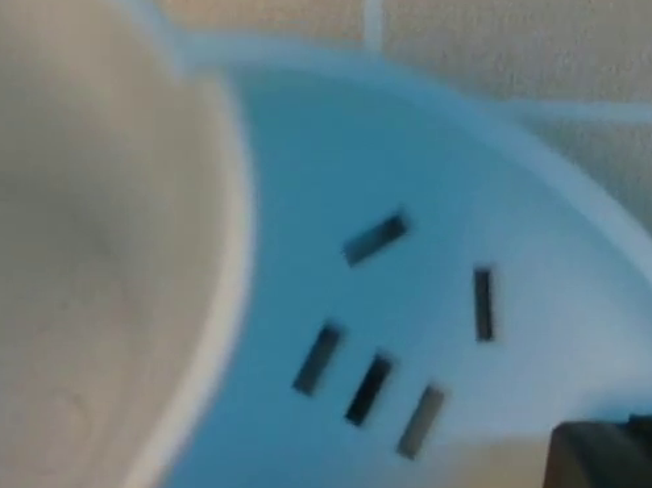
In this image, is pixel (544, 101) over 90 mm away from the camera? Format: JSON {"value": true}
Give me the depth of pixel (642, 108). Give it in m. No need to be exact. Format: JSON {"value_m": 0.14}
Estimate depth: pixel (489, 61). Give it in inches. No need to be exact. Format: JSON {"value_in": 5}
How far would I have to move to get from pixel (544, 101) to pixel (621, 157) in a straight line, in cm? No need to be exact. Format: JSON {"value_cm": 1}
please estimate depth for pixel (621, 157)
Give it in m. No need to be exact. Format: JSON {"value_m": 0.14}
